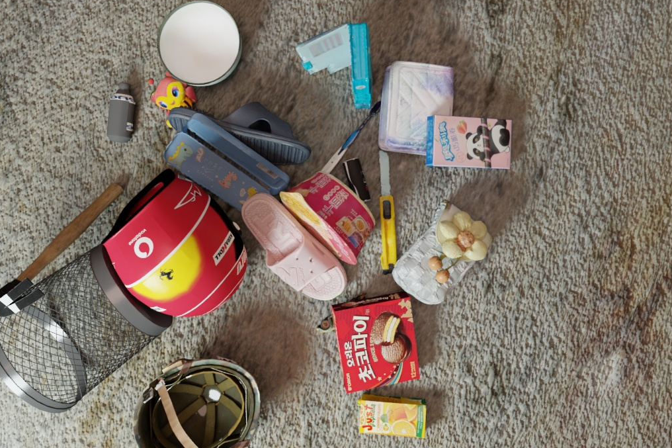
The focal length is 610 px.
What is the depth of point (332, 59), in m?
0.962
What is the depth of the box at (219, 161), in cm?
108.4
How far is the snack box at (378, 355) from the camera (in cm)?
106.6
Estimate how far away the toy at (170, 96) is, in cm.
113.2
